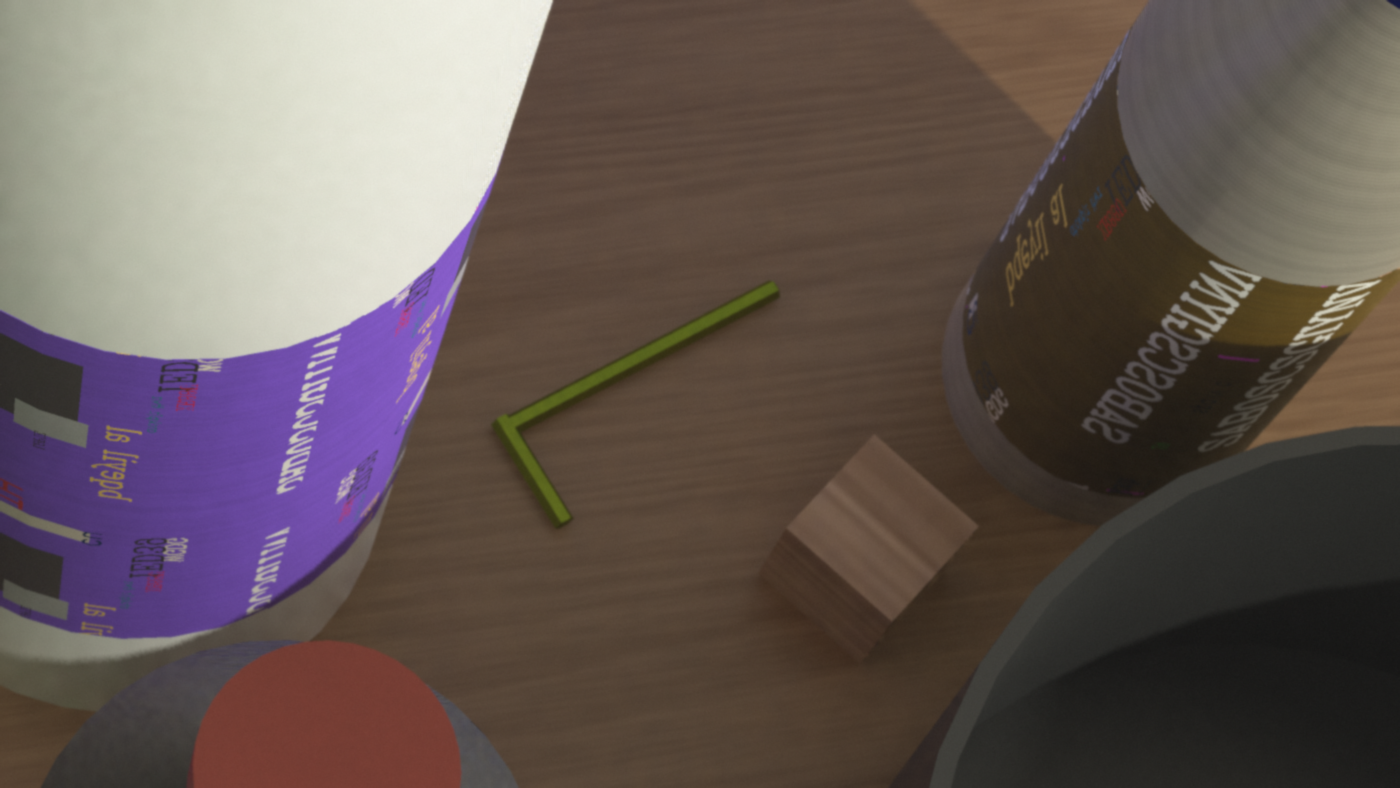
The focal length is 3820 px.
[request] What's the front-to-back distance from pixel column 313, row 111 to pixel column 30, row 496, relative to the camera, in centimeters?
[reply] Just about 11.5 cm.
[request] I want to know how far pixel column 431, row 379 is from the camera. (Unit: centimeters)
[reply] 65.1 cm, roughly.
[request] Which one is more in the foreground, the hex key at pixel column 604, row 380 or pixel column 364, row 699?
[reply] Pixel column 364, row 699 is nearer.
[request] Please report the distance between the lens and pixel column 1072, row 443. (Unit: centimeters)
[reply] About 63.7 cm from the camera.
[request] Give the depth of pixel column 1380, row 561 relative to the camera. (Unit: centimeters)
[reply] Close to 61.7 cm.
[request] How far is the hex key at pixel column 604, row 380 to pixel column 364, row 699, in centimeters?
[reply] About 22.8 cm, straight-line.
